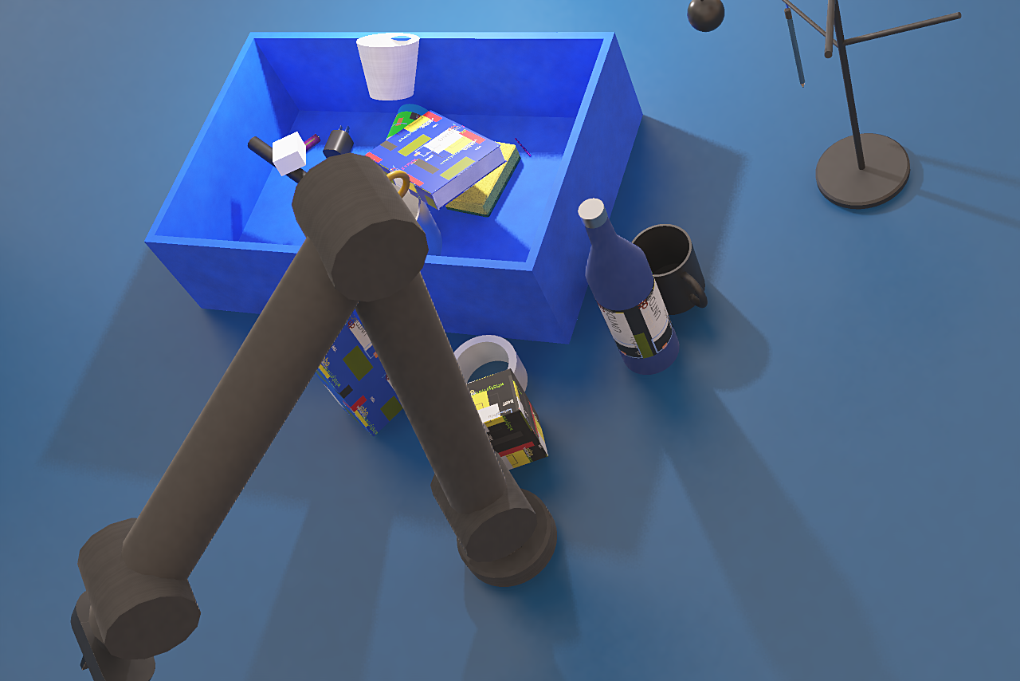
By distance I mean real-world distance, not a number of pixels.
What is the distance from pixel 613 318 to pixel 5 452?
969 mm

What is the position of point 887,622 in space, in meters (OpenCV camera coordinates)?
(0.413, 0.308, 1.533)

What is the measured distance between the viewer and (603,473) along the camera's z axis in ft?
5.724

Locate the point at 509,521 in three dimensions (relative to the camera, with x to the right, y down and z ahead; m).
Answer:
(0.000, 0.207, 1.603)

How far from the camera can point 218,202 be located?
2.110 m

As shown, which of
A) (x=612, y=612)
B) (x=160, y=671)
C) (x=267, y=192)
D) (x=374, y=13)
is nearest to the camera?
(x=612, y=612)

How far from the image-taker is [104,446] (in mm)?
2024

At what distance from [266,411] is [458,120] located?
0.983 metres

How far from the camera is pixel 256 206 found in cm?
219.4

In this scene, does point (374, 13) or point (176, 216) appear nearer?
point (176, 216)

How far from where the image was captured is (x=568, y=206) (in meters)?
1.823

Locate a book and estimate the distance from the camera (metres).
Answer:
[438, 158], 1.935 metres

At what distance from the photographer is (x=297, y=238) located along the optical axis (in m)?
2.128

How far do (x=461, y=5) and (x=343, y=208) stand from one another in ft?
3.865

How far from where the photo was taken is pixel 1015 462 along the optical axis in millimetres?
1587

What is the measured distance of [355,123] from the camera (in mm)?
2226

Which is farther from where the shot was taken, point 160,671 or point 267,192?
point 267,192

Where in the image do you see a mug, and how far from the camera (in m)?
[667, 257], 1.870 m

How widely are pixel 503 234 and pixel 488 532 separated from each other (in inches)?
21.67
